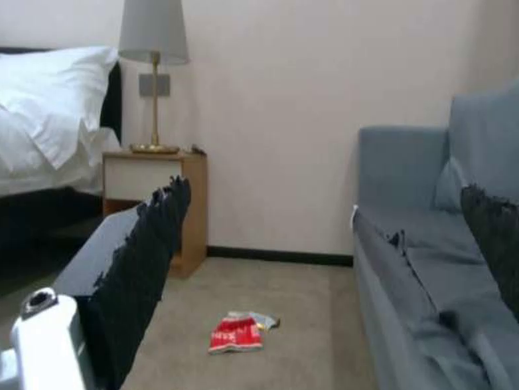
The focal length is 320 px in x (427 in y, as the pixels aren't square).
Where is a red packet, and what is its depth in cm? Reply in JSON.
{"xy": [235, 334], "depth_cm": 107.1}
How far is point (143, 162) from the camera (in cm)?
149.1
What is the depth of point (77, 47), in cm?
182.4
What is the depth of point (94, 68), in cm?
168.6
